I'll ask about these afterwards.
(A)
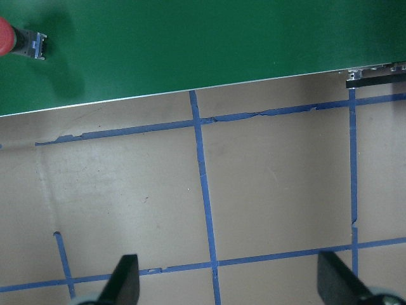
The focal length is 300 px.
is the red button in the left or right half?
left
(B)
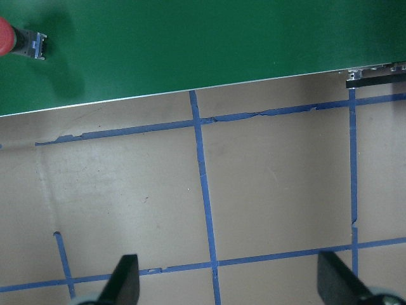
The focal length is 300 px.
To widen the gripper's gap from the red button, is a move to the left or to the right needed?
right
